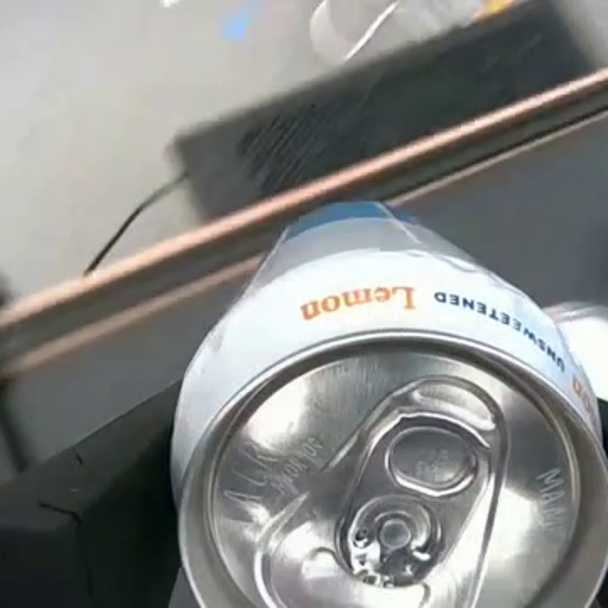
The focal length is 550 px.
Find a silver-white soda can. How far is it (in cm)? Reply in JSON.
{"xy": [390, 478], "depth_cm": 7.6}
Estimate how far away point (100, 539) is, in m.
0.064
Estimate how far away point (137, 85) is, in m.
1.274
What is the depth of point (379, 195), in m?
0.365
